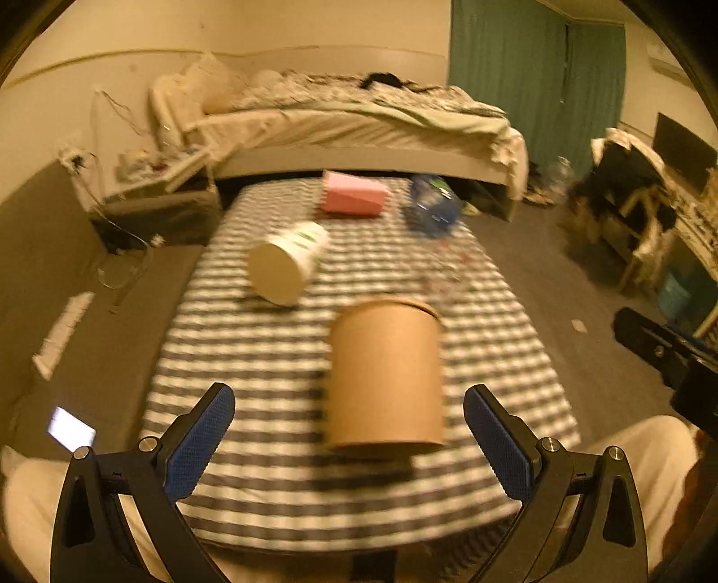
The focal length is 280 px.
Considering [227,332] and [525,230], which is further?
[525,230]

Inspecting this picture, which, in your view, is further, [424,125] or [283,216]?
[424,125]

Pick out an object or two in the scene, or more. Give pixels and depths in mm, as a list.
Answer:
- brown paper cup (386, 377): 143 mm
- white printed cup (287, 265): 243 mm
- checked table (278, 359): 235 mm

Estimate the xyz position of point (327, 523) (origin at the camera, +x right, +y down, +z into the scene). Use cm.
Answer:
(-1.4, 14.3, 14.2)

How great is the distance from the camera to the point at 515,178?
1269 mm

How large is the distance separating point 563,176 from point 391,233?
2.59 metres

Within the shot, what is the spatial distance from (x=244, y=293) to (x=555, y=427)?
34.4 cm

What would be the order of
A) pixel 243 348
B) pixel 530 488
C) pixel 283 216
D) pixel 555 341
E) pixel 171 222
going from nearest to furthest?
pixel 530 488 → pixel 243 348 → pixel 283 216 → pixel 171 222 → pixel 555 341

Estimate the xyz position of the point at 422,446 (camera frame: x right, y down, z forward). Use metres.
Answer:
(0.041, 0.078, 0.136)

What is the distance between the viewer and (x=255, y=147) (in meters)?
1.21

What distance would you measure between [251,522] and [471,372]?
216mm

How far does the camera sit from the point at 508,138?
113.4 cm

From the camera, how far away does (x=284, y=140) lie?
1.20 metres

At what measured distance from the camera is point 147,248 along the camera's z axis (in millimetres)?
711

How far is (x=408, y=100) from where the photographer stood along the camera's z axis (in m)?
1.17

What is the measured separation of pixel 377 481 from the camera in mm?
165

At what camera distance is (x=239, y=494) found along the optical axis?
0.15 metres

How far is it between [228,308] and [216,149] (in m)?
1.37
